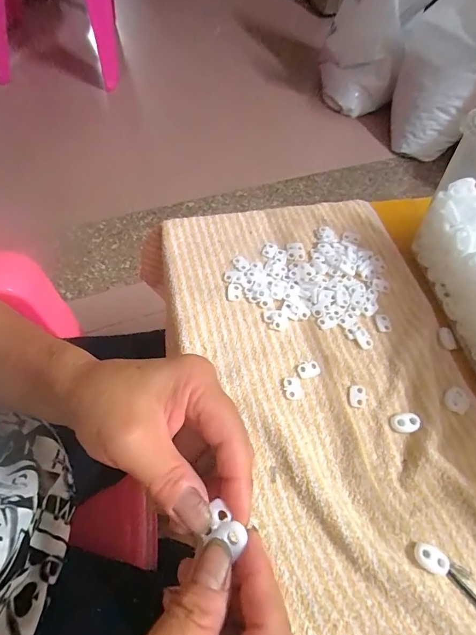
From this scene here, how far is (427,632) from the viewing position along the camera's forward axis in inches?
9.50

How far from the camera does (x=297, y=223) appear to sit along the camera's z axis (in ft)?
1.350

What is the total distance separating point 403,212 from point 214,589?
449 millimetres

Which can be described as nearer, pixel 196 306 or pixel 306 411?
pixel 306 411

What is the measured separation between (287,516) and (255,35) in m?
1.771

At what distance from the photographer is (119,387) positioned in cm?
17.7

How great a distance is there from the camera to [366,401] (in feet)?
1.036

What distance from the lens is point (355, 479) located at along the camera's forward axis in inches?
11.10

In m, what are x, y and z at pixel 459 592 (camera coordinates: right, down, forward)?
(0.149, 0.185, 0.259)

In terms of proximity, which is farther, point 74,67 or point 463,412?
point 74,67

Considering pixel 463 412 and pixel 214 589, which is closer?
pixel 214 589

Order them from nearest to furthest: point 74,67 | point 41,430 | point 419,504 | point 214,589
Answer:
1. point 214,589
2. point 419,504
3. point 41,430
4. point 74,67

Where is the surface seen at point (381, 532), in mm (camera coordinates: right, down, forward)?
(102, 153, 269)

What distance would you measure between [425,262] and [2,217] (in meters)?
1.706

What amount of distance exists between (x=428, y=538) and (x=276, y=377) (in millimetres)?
153

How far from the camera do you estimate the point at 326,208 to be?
42.6cm

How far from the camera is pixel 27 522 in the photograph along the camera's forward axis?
0.229m

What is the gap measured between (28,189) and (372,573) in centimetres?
188.7

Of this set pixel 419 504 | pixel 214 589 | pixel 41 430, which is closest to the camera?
pixel 214 589

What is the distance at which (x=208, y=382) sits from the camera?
0.624ft

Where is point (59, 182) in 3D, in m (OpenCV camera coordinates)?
(-0.843, -0.638, 1.636)

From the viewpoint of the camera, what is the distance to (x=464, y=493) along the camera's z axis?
27.9 cm

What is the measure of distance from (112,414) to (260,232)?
0.279 metres
